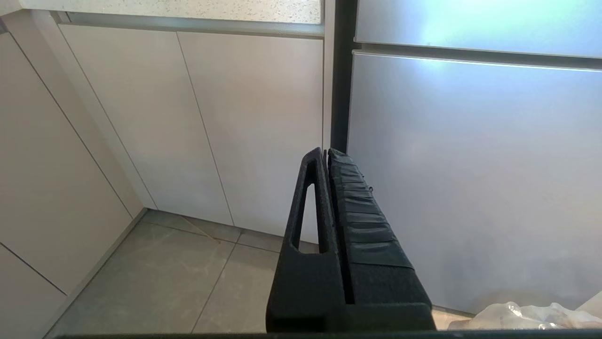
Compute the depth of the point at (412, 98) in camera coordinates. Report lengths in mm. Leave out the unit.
482
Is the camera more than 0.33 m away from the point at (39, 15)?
yes
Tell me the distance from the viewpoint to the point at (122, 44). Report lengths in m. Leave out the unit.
0.647
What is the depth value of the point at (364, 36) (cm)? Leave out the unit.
44.5
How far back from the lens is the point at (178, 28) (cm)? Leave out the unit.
59.5
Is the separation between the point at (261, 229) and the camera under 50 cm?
no
